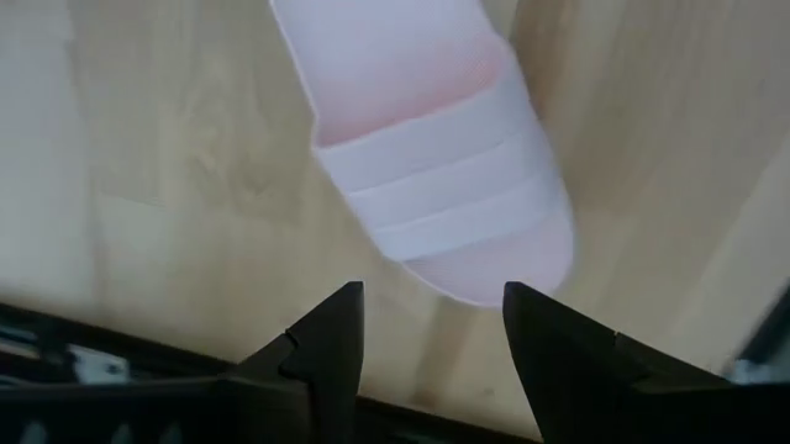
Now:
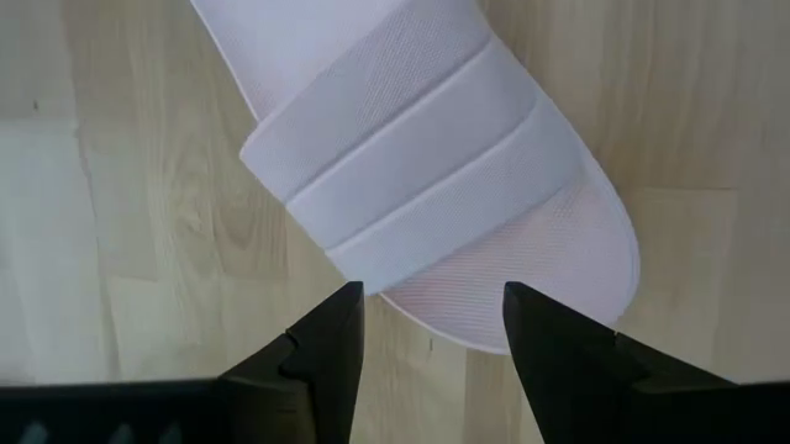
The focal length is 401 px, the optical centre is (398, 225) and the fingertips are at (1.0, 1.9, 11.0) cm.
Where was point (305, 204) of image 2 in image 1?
[362, 198]
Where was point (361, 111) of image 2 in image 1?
[424, 155]
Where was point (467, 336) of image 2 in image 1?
[449, 288]
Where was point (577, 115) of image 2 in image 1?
[560, 148]
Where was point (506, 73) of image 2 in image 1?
[533, 147]
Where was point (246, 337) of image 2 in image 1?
[249, 266]
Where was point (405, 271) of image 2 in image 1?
[425, 252]
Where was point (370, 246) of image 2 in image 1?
[406, 233]
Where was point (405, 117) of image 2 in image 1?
[456, 164]
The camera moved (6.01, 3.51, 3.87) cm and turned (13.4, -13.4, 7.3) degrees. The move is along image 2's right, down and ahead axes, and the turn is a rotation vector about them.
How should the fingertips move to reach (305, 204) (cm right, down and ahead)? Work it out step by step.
Match in image 1: (362, 198)
Lens distortion: small
With the camera's turn undone = (362, 198) rotated by (-13.4, 13.4, -7.3) degrees = (460, 292)
Parallax in x = 460 - 305 = 155 px
Pixels from centre = 460 - 398 = 62 px
Depth = (focal length * move right - pixels from centre * move ahead) / parallax = (401 * 6.01 - 62 * 3.87) / 155 = (2410.01 - 239.94) / 155 = 2170.07 / 155 = 14.0 cm
Right of the camera = (x - centre x) * depth / focal length = (305 - 398) * 14.0 / 401 = -3.2 cm
Down from the camera = (y - centre y) * depth / focal length = (204 - 225) * 14.0 / 401 = -0.7 cm
From the fingertips = (right, down, depth) - fingertips = (-3.2, -0.7, 14.0) - (1.0, 1.9, 11.0) = (-4.2, -2.6, 3.0) cm
If I closed now, would that point be between the fingertips? no
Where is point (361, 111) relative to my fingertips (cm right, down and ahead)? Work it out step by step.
Match in image 1: (424, 155)
Lens distortion: small
With the camera's turn undone = (424, 155) rotated by (-13.4, 13.4, -7.3) degrees = (517, 240)
Parallax in x = 517 - 361 = 156 px
Pixels from centre = 517 - 398 = 119 px
Depth = (focal length * move right - pixels from centre * move ahead) / parallax = (401 * 6.01 - 119 * 3.87) / 156 = (2410.01 - 460.53) / 156 = 1949.48 / 156 = 12.5 cm
Right of the camera = (x - centre x) * depth / focal length = (361 - 398) * 12.5 / 401 = -1.2 cm
Down from the camera = (y - centre y) * depth / focal length = (111 - 225) * 12.5 / 401 = -3.6 cm
From the fingertips = (right, down, depth) - fingertips = (-1.2, -3.6, 12.5) - (1.0, 1.9, 11.0) = (-2.2, -5.5, 1.5) cm
If I closed now, would that point be between the fingertips? no
